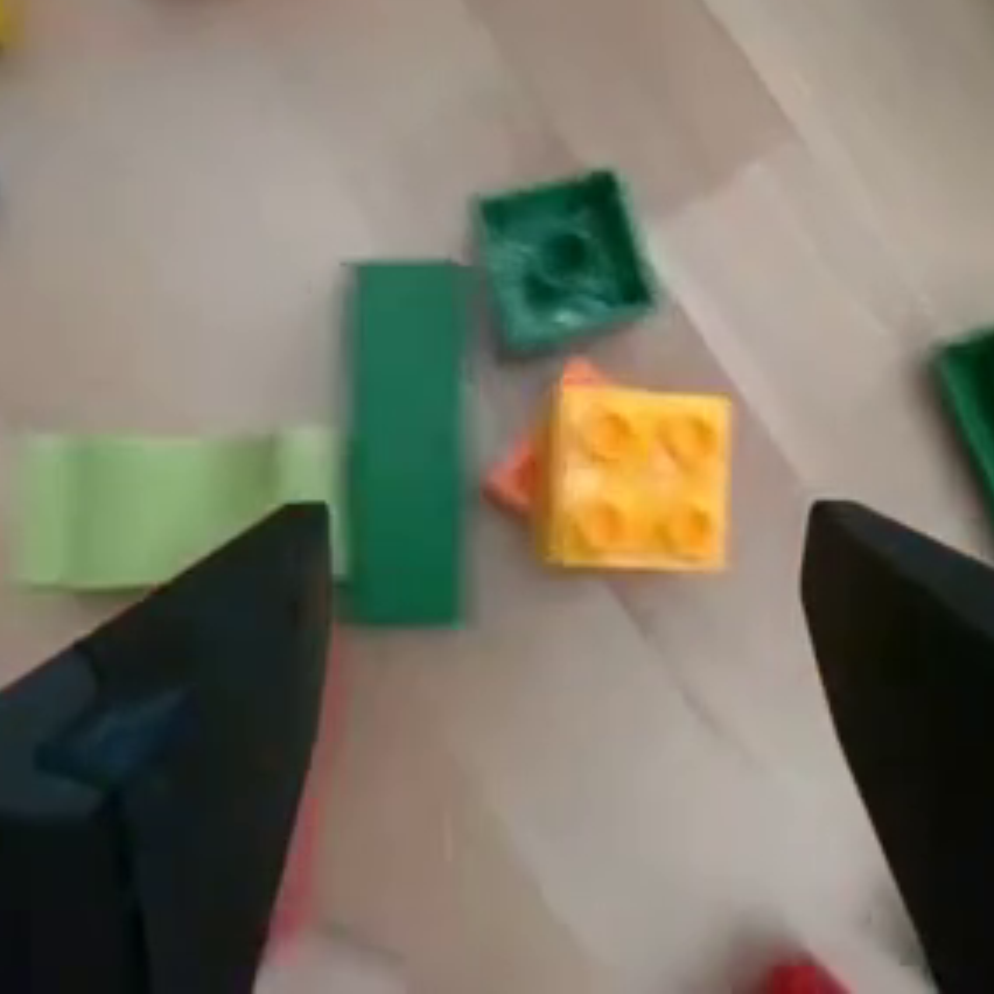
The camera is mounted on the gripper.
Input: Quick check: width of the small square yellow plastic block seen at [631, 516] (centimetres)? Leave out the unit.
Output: 3.3
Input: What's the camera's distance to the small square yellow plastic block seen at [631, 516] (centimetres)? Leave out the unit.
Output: 20.5
